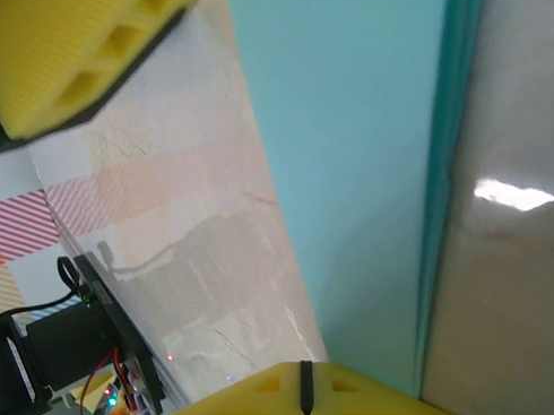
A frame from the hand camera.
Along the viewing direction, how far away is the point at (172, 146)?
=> Around 5.0 in.
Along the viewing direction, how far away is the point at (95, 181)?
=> Around 9.9 in.
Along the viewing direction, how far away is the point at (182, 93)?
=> Around 4.3 in.
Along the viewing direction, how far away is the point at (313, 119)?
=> Around 2.7 in.
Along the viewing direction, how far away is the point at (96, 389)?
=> Around 15.8 in.
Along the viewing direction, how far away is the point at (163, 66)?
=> Around 4.4 in.
